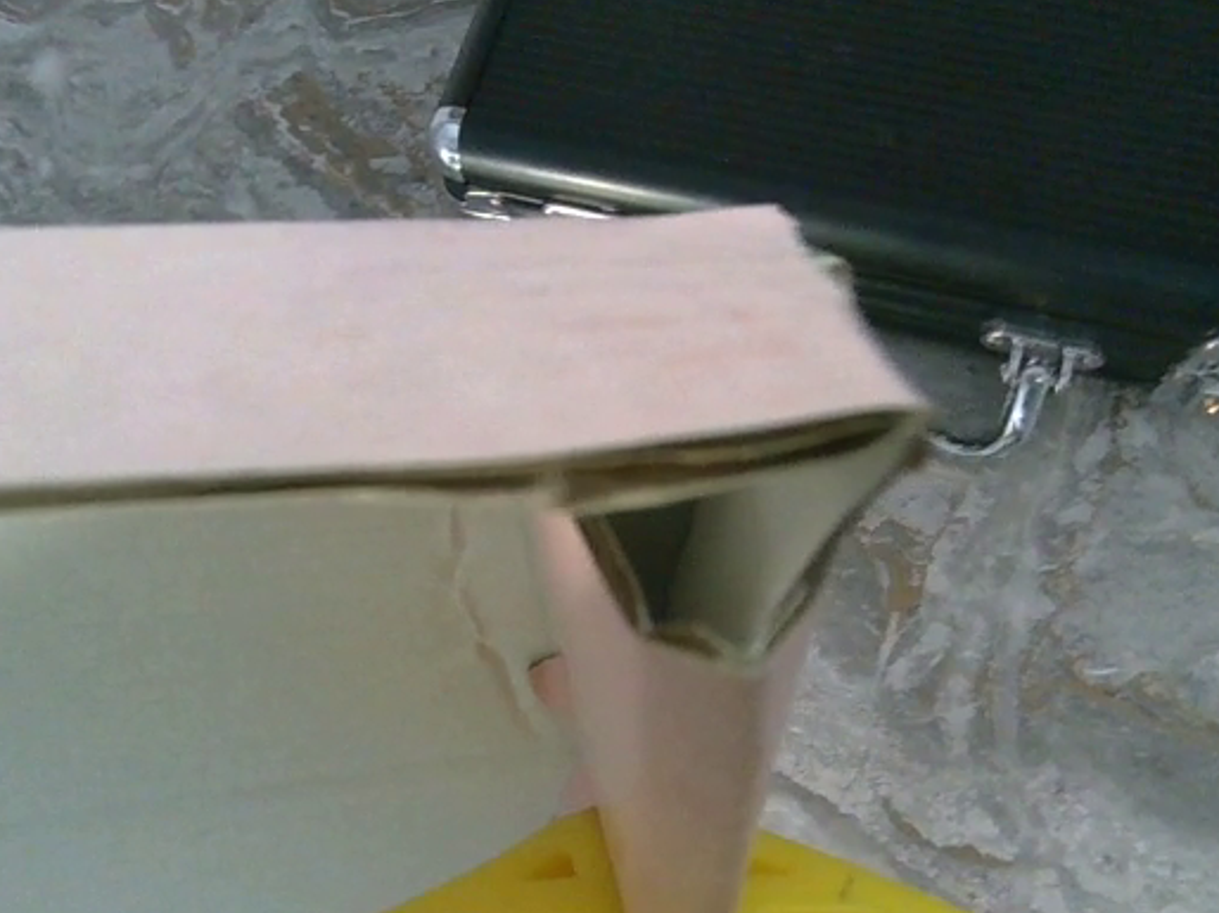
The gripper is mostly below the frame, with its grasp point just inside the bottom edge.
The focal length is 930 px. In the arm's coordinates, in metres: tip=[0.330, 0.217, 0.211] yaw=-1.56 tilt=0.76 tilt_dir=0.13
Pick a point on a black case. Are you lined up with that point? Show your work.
Black case: pixel (1139, 155)
Going straight down, the gripper lands at: (735, 831)
Offset right in the image ≈ 0.121 m
Offset up in the image ≈ 0.177 m
Image right, in the arm's axes = (cos(yaw), sin(yaw)) = (cos(-1.56), sin(-1.56)) = (0.011, -1.000)
Image up, in the arm's axes = (-sin(yaw), cos(yaw)) = (1.000, 0.011)
Move = offset right · image right + offset up · image up = 0.121 · (0.011, -1.000) + 0.177 · (1.000, 0.011) = (0.178, -0.119) m
New position = tip + move = (0.330, 0.217) + (0.178, -0.119) = (0.508, 0.098) m
Distance to move = √(0.178² + (-0.119)²) = 0.214 m
Lined up (within 0.02 m)? 0.214 ≥ 0.02, so no
